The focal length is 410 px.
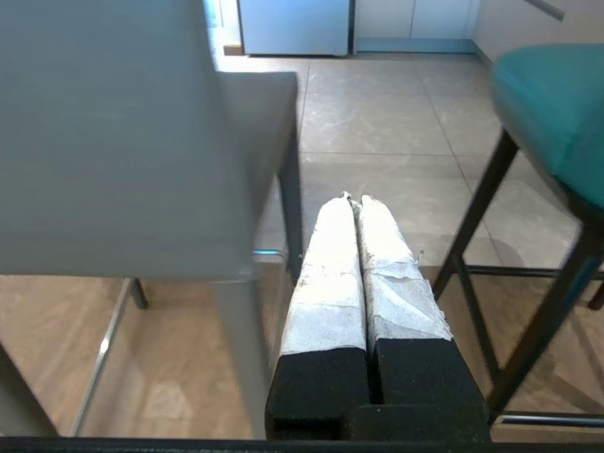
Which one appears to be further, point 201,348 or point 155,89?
point 201,348

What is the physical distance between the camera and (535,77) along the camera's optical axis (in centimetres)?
52.3

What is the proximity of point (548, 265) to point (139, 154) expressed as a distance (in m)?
1.151

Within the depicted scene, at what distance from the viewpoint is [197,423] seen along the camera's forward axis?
79.9 cm

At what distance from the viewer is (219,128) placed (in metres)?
0.273

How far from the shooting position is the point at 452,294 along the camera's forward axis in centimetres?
103.3

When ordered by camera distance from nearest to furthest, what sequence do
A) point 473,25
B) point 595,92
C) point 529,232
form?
1. point 595,92
2. point 529,232
3. point 473,25

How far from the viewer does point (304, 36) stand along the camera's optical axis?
2384 millimetres

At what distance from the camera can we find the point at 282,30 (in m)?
2.368

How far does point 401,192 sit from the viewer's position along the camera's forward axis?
1381 mm

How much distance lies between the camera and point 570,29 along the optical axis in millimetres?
1403

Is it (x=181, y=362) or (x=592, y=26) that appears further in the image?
(x=592, y=26)

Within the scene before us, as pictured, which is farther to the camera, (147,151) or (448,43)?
(448,43)

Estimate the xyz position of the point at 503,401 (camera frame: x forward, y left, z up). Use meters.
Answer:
(0.623, -0.319, -0.278)

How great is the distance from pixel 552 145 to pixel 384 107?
153.8 cm

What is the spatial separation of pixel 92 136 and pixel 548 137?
46.0 cm

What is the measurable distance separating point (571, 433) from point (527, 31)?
1633 mm

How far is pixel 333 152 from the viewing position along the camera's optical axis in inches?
62.62

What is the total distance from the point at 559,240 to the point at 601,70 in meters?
0.795

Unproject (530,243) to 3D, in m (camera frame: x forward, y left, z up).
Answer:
(1.165, -0.674, -0.051)

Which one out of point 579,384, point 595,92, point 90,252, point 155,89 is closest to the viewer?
point 155,89

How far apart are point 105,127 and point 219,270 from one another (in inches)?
5.59

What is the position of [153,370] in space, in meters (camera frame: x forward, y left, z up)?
(0.890, 0.324, -0.314)
